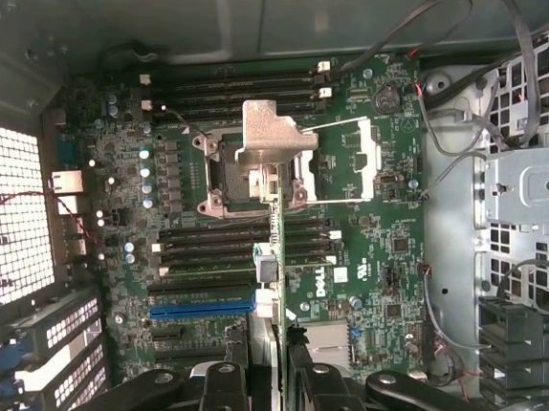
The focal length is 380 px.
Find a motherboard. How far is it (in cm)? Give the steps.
Location: (153, 134)
Opposite edges: (96, 230), (423, 215)
Size in pixels = √((423 - 96)² + (230 - 215)²) = 327 px
Real size ≈ 28.1 cm
Distance from the camera = focal length × real size / size in pixels = 380 × 28.1 / 327 = 32.7 cm
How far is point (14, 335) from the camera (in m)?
0.221
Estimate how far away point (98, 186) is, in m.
0.320
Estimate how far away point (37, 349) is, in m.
0.226
